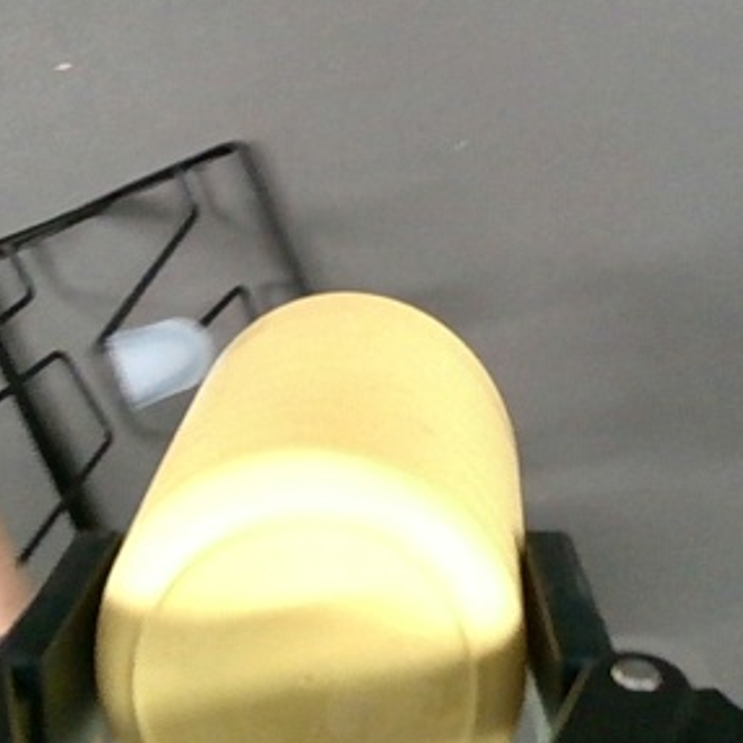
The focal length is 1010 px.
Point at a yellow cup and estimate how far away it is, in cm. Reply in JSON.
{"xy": [313, 635], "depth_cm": 13.1}
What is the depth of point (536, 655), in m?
0.14
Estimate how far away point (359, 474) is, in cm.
13.4
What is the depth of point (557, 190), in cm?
39.9
